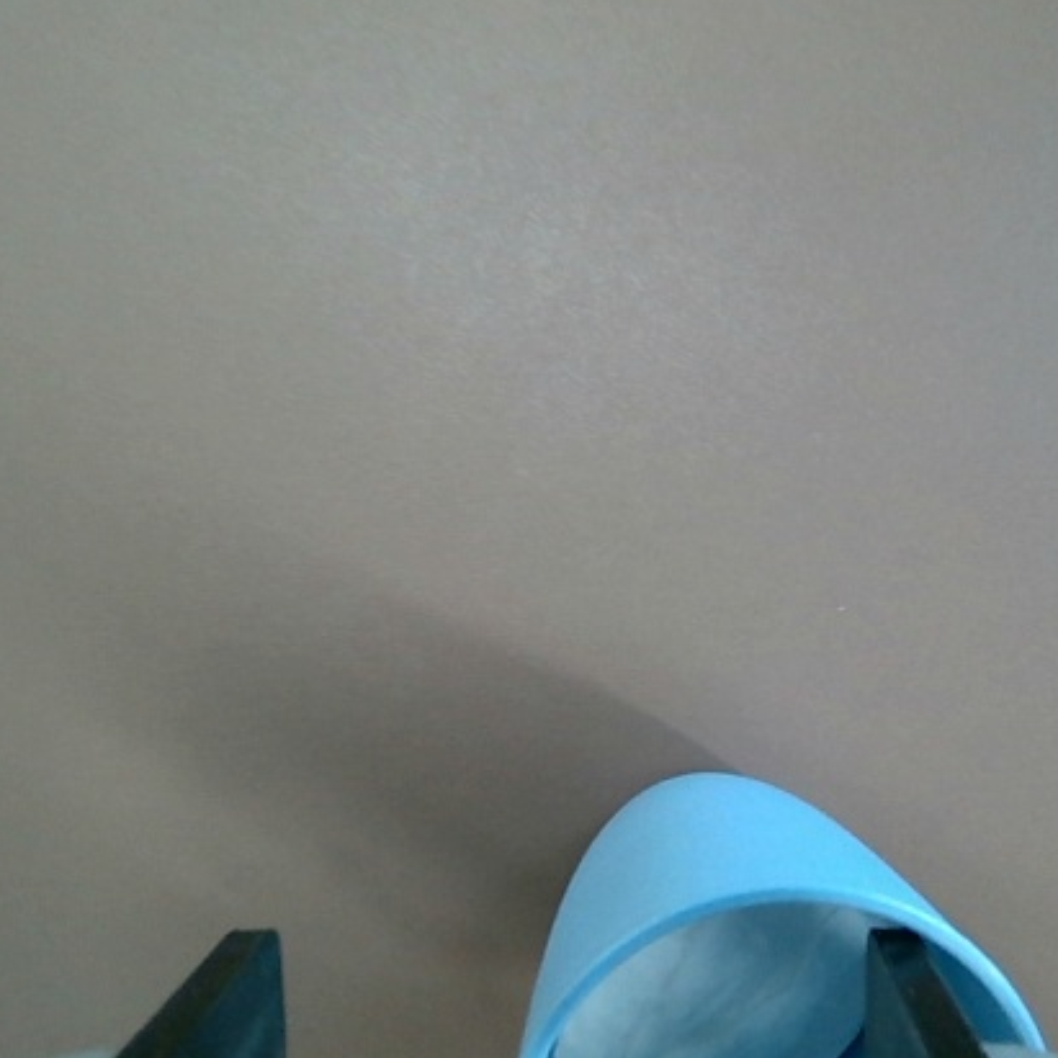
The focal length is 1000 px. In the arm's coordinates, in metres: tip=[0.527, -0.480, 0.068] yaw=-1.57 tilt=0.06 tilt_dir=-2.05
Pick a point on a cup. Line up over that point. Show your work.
Cup: pixel (696, 902)
Spot straight below the gripper: (576, 951)
Gap right in the picture ≈ 0.018 m
Gap up in the picture ≈ 0.015 m
Picture right, in the arm's axes = (cos(yaw), sin(yaw)) = (cos(-1.57), sin(-1.57)) = (0.001, -1.000)
Picture up, in the arm's axes = (-sin(yaw), cos(yaw)) = (1.000, 0.001)
Move = gap right × picture right + gap up × picture up = 0.018 × (0.001, -1.000) + 0.015 × (1.000, 0.001) = (0.015, -0.018) m
Target = tip + move = (0.527, -0.480) + (0.015, -0.018) = (0.542, -0.498) m
Length of the move = √(0.015² + (-0.018)²) = 0.023 m
Lined up before the move (within 0.02 m)? 0.023 ≥ 0.02, so no
